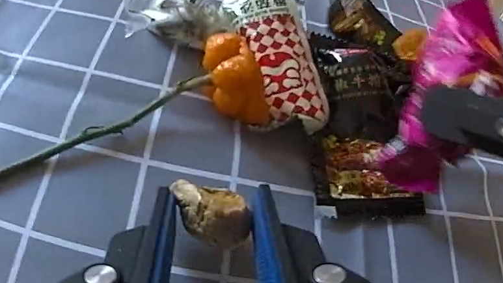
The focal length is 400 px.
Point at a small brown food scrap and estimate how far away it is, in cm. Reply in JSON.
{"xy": [213, 215], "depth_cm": 11.4}
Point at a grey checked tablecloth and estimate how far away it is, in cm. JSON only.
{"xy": [13, 67], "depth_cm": 16.4}
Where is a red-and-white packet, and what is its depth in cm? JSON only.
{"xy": [273, 61], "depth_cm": 16.7}
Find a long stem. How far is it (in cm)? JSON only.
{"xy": [92, 133], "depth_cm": 14.8}
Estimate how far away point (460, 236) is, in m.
0.148
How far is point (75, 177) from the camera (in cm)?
13.7
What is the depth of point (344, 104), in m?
0.173
